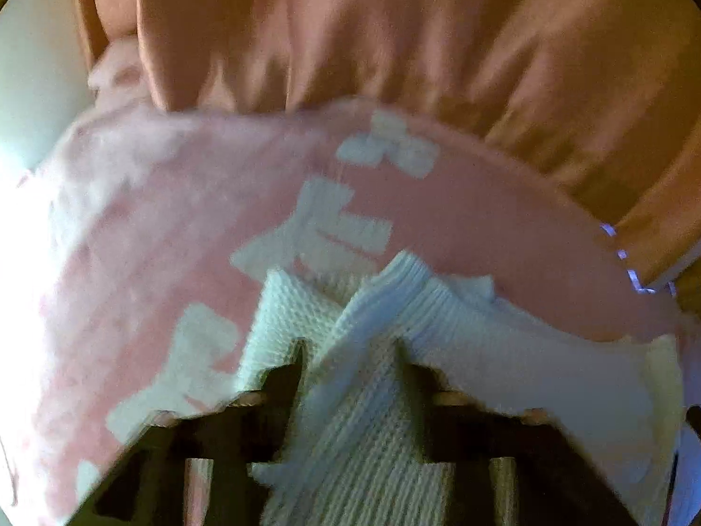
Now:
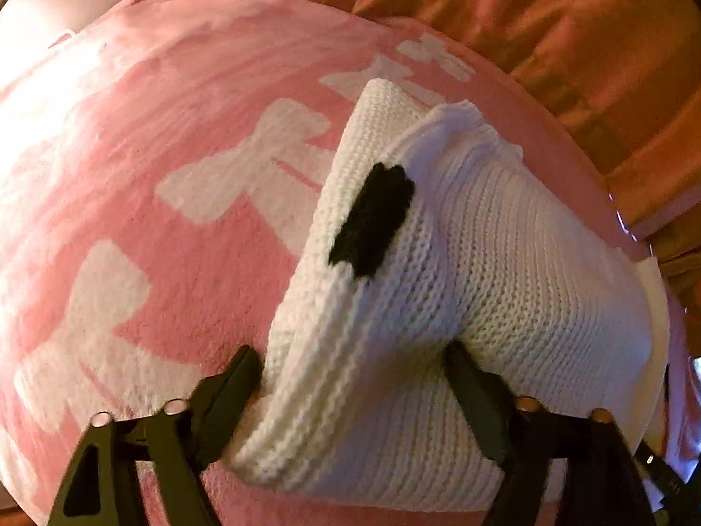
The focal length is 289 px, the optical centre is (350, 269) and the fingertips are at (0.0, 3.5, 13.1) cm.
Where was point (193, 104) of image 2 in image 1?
[117, 319]
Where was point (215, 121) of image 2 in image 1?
[136, 344]
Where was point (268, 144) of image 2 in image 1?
[180, 375]
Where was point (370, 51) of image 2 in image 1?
[300, 176]
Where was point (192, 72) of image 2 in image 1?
[113, 266]
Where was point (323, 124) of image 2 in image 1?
[231, 337]
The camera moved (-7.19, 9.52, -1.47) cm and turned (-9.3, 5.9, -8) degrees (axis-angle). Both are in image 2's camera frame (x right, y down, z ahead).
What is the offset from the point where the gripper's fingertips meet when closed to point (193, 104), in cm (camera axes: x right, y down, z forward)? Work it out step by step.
Same point in image 1: (117, 319)
Lens distortion: too large to triangulate
Estimated depth ≈ 14.4 cm
Right of the camera ≈ -10.1 cm
Down from the camera ≈ -10.6 cm
Offset = (right, down, depth) - fingertips = (-10.1, -10.6, 14.4) - (0.0, 3.5, 13.1) = (-10.1, -14.1, 1.3) cm
Between the fingers? no
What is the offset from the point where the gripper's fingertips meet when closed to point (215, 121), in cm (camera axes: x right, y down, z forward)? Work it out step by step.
Same point in image 1: (136, 344)
Lens distortion: too large to triangulate
Estimated depth ≈ 14.4 cm
Right of the camera ≈ -8.2 cm
Down from the camera ≈ -8.9 cm
Offset = (right, down, depth) - fingertips = (-8.2, -8.9, 14.4) - (0.0, 3.5, 13.1) = (-8.2, -12.4, 1.3) cm
Between the fingers? no
